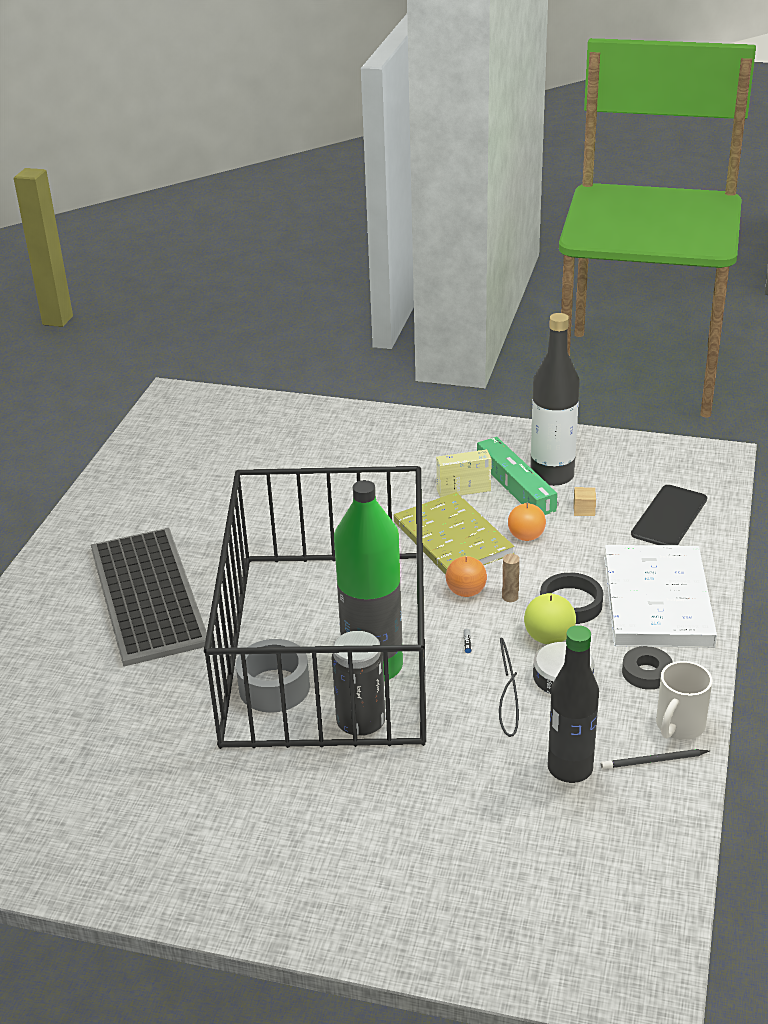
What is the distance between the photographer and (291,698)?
1932mm

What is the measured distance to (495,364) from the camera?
3.921 meters

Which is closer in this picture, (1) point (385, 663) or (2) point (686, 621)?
(1) point (385, 663)

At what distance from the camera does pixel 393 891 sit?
1.678 m

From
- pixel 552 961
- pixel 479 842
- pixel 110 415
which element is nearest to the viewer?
pixel 552 961

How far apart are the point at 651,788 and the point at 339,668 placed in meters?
0.434

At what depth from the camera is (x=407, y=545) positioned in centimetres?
224.0

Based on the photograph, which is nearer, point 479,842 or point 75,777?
point 479,842

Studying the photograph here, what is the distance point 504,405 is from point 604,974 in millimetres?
2315

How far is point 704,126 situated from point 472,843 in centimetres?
425.0

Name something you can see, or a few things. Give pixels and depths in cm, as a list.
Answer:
- bottle (369, 572): 186.0 cm

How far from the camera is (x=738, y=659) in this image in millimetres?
2890

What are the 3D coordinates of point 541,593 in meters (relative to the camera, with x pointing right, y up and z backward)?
(0.237, -0.123, -2.091)

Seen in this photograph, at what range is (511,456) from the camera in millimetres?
2371

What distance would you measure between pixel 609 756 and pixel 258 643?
517 mm

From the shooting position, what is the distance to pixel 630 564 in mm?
2140

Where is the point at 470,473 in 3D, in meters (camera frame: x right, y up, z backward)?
(0.145, 0.065, -2.325)

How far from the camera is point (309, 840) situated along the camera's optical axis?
1.747 meters
